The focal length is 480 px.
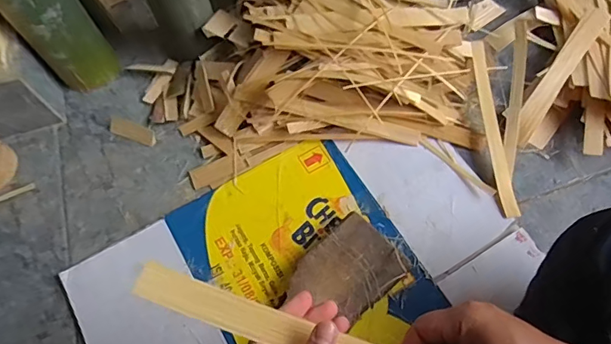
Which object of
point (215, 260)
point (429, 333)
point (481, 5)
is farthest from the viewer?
point (481, 5)

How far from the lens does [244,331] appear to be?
0.363 meters

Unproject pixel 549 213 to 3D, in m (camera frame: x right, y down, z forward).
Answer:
(0.332, 0.055, 0.602)

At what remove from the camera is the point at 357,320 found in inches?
22.23

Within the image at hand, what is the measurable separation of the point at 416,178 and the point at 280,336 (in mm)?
362

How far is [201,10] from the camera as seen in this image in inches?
29.45

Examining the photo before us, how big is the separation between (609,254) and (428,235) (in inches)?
10.15

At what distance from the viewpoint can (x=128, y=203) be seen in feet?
2.355

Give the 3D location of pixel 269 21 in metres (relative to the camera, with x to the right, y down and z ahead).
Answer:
(-0.044, -0.209, 0.710)

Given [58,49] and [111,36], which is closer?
[58,49]

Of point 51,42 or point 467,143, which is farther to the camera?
point 51,42

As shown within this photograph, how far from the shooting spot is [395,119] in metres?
0.684

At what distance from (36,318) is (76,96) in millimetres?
351

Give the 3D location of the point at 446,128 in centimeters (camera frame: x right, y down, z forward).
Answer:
(20.6, -6.3, 67.6)

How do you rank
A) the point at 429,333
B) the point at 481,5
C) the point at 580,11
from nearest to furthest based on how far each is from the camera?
1. the point at 429,333
2. the point at 580,11
3. the point at 481,5

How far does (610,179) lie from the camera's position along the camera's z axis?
617 mm

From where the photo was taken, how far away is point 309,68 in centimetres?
69.0

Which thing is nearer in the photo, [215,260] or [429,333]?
[429,333]

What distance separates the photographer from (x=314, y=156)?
2.298 ft

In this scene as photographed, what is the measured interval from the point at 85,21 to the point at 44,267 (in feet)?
1.192

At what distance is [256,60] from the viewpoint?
0.726 m

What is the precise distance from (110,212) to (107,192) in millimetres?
36

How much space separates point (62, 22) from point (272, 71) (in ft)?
0.959
